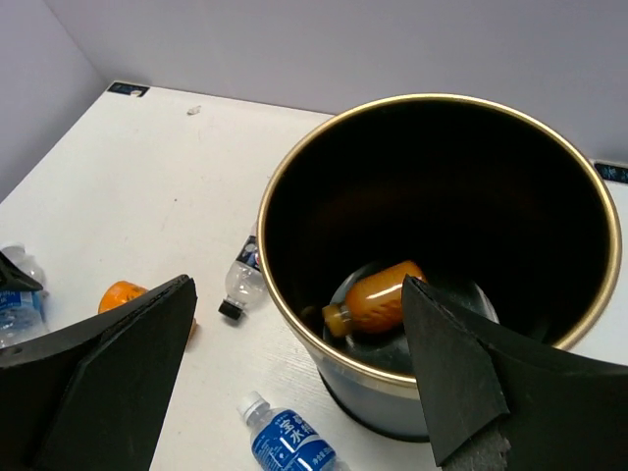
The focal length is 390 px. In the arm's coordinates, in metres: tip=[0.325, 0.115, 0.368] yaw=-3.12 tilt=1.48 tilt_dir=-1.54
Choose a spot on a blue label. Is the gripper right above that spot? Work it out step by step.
Blue label: at (288, 444)
Where the gripper would land: (325, 346)
Error right in the picture ≈ -0.071 m
Error up in the picture ≈ -0.022 m
Picture right, in the arm's axes = (cos(yaw), sin(yaw)) = (cos(-3.12), sin(-3.12)) = (-1.000, -0.022)
Picture up, in the arm's axes = (-sin(yaw), cos(yaw)) = (0.022, -1.000)
Move = error right · picture right + error up · picture up = -0.071 · (-1.000, -0.022) + (-0.022) · (0.022, -1.000) = (0.071, 0.024) m
Goal = tip + move = (0.325, 0.115) + (0.071, 0.024) = (0.396, 0.139) m
Length of the move = √(0.071² + 0.024²) = 0.075 m
Lined up (within 0.02 m)? 0.075 ≥ 0.02, so no
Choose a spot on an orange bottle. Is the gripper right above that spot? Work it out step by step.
Orange bottle: at (369, 309)
Where the gripper would land: (325, 346)
Error right in the picture ≈ 0.022 m
Error up in the picture ≈ 0.104 m
Picture right, in the arm's axes = (cos(yaw), sin(yaw)) = (cos(-3.12), sin(-3.12)) = (-1.000, -0.022)
Picture up, in the arm's axes = (-sin(yaw), cos(yaw)) = (0.022, -1.000)
Move = error right · picture right + error up · picture up = 0.022 · (-1.000, -0.022) + 0.104 · (0.022, -1.000) = (-0.020, -0.104) m
Goal = tip + move = (0.325, 0.115) + (-0.020, -0.104) = (0.305, 0.011) m
Length of the move = √((-0.020)² + (-0.104)²) = 0.106 m
Lined up (within 0.02 m)? 0.106 ≥ 0.02, so no
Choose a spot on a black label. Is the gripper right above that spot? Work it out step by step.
Black label: at (247, 257)
Where the gripper would land: (325, 346)
Error right in the picture ≈ -0.135 m
Error up in the picture ≈ 0.202 m
Picture right, in the arm's axes = (cos(yaw), sin(yaw)) = (cos(-3.12), sin(-3.12)) = (-1.000, -0.022)
Picture up, in the arm's axes = (-sin(yaw), cos(yaw)) = (0.022, -1.000)
Move = error right · picture right + error up · picture up = -0.135 · (-1.000, -0.022) + 0.202 · (0.022, -1.000) = (0.139, -0.199) m
Goal = tip + move = (0.325, 0.115) + (0.139, -0.199) = (0.464, -0.084) m
Length of the move = √(0.139² + (-0.199)²) = 0.243 m
Lined up (within 0.02 m)? 0.243 ≥ 0.02, so no
